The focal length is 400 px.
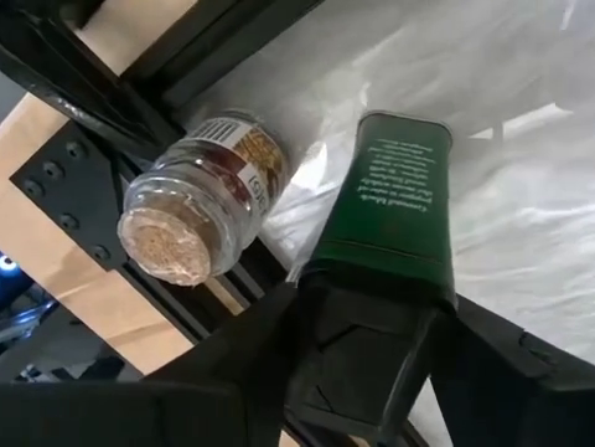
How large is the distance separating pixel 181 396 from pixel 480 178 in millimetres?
135

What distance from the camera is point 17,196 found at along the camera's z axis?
239 mm

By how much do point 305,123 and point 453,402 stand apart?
109 mm

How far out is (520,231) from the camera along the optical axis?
15.1 centimetres

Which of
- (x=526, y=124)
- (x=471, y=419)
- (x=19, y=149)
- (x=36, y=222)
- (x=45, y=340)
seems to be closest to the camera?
(x=471, y=419)

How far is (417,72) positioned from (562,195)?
68 millimetres

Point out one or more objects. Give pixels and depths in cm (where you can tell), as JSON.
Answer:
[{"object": "green rectangular tin", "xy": [394, 191], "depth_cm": 9.8}, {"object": "cork-topped clear glass jar", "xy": [196, 191]}]

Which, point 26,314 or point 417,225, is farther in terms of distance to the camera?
point 26,314

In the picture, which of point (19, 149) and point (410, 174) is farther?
point (19, 149)

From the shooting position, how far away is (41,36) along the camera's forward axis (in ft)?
0.43

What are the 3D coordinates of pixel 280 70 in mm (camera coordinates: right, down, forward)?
(-6, -55, 145)

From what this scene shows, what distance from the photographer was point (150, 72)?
0.14m

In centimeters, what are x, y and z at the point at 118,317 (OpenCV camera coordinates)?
(-12.5, 6.6, 28.7)

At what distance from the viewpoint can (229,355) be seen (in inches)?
2.62

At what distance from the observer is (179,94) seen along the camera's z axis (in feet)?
0.47

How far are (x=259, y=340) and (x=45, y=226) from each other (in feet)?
0.75

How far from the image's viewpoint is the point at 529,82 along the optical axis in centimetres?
12.1

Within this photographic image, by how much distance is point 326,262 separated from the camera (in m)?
0.08
